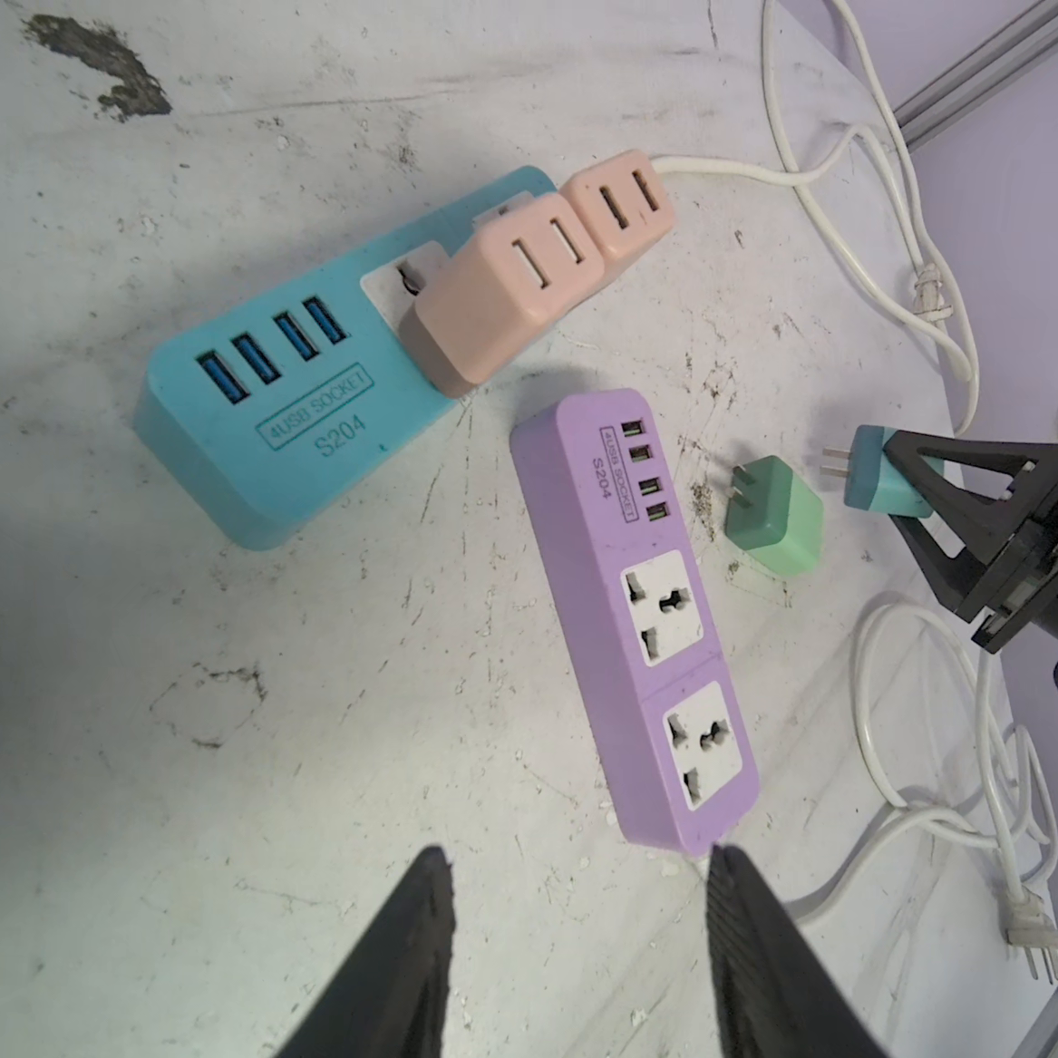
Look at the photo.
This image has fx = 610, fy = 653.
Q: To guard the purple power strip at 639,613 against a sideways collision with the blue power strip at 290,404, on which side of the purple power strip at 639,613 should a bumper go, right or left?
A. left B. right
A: A
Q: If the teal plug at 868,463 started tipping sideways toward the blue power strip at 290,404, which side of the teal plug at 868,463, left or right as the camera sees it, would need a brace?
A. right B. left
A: B
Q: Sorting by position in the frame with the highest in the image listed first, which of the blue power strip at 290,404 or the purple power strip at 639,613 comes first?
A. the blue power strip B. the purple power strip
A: A
